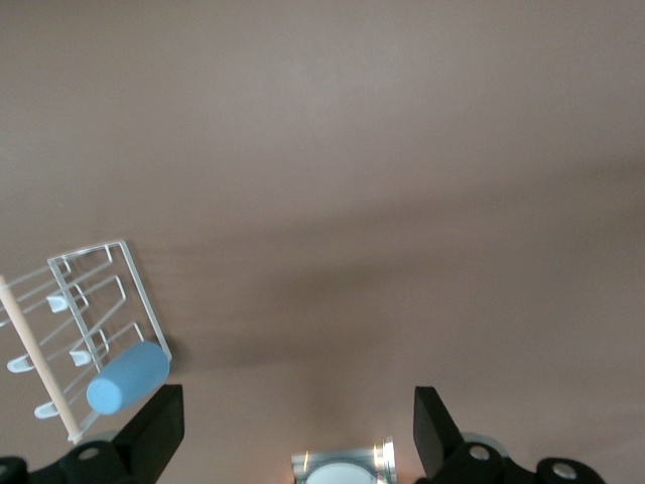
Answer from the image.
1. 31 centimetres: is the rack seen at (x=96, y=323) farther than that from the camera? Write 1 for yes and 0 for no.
1
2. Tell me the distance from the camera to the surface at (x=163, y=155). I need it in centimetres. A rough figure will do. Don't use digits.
Fifty-eight centimetres.
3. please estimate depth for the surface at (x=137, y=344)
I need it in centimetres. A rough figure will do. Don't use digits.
Sixty-four centimetres.
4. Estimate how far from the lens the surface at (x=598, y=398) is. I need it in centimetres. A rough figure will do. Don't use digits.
Sixty-six centimetres.
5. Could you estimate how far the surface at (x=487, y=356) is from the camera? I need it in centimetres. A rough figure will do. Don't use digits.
Sixty-five centimetres.
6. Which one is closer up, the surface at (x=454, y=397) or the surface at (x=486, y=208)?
The surface at (x=486, y=208).
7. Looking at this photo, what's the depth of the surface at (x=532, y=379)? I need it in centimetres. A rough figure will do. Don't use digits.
Sixty-six centimetres.
